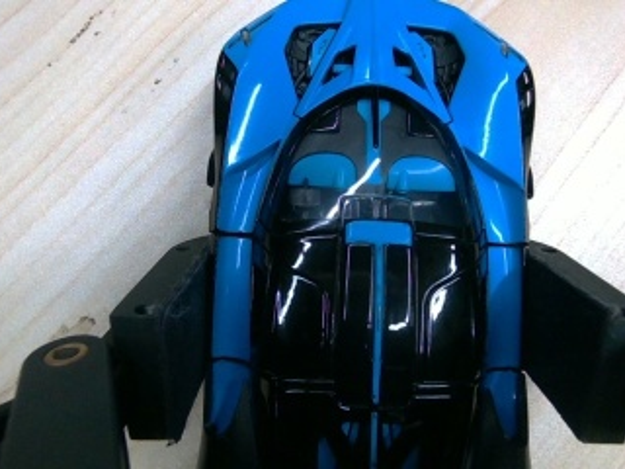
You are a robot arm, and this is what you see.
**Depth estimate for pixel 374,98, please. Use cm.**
The depth is 8.0 cm.

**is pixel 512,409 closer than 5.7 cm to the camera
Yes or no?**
No.

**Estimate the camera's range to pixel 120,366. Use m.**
0.061 m.

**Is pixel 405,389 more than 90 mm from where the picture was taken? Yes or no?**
No.

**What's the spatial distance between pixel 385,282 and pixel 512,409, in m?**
I'd say 0.032 m.

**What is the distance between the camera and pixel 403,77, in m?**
Around 0.079 m.

